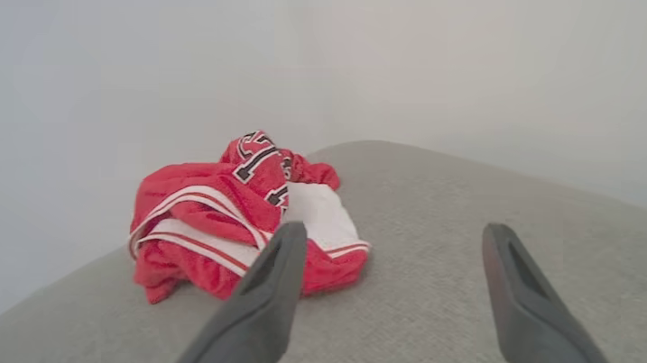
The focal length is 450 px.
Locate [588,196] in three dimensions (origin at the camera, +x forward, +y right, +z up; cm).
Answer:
(35.1, 22.2, -1.4)

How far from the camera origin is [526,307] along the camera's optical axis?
0.080 metres

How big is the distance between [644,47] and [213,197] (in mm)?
410

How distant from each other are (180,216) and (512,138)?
0.412m

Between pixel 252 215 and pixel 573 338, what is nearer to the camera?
pixel 573 338

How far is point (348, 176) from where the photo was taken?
46.8cm

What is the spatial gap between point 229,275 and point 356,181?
177 mm

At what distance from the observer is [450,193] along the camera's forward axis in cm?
39.9

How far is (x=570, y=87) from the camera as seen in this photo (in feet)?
1.505

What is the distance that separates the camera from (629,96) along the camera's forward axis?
1.355 ft

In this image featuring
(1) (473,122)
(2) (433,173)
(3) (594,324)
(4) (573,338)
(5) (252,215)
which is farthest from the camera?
(1) (473,122)

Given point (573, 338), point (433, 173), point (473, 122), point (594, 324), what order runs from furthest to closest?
point (473, 122) → point (433, 173) → point (594, 324) → point (573, 338)

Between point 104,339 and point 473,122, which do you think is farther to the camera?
point 473,122

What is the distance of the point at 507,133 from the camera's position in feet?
1.811

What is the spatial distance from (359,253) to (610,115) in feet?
1.071

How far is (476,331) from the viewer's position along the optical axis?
25.9cm

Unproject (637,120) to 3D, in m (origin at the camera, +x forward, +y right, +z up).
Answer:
(0.416, 0.322, 0.062)

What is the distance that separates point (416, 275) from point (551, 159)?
30.9cm

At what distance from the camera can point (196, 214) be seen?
33.1 cm

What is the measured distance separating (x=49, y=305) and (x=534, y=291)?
434 mm

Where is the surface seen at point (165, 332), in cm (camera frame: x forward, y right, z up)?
(33.2, -10.8, -10.5)

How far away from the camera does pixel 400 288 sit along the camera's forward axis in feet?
0.999
